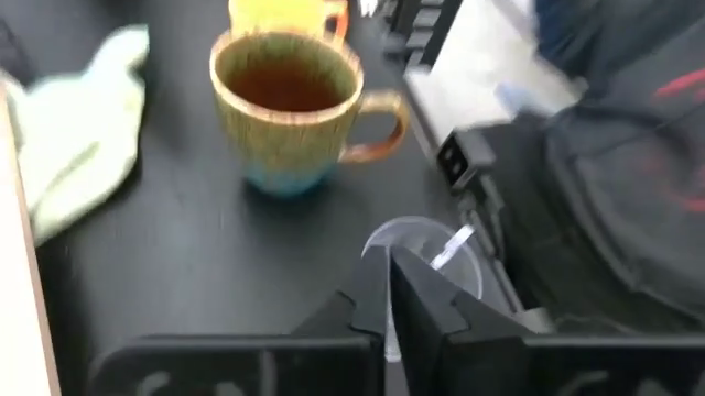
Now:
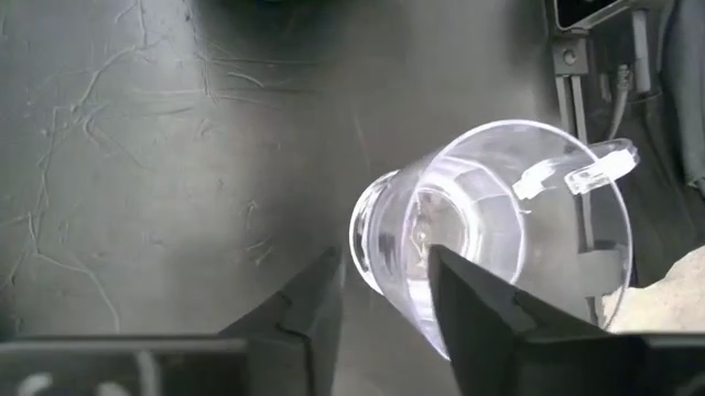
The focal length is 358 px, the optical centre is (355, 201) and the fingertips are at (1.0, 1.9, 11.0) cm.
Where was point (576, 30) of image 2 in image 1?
[457, 186]
